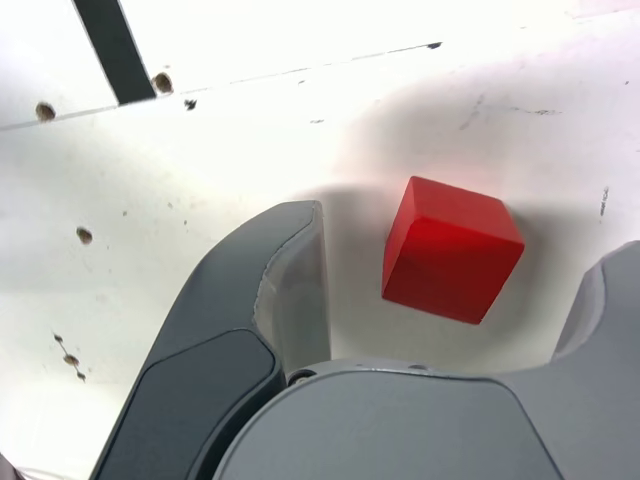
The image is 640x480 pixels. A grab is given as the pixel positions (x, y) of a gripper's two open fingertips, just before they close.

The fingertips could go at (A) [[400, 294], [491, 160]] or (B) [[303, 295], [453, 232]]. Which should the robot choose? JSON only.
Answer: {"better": "A", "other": "finger_hits_object"}

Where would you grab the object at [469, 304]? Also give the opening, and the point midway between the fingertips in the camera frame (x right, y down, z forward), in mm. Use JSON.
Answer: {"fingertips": [[363, 270], [535, 191]], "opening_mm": 79, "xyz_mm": [53, -2, 167]}

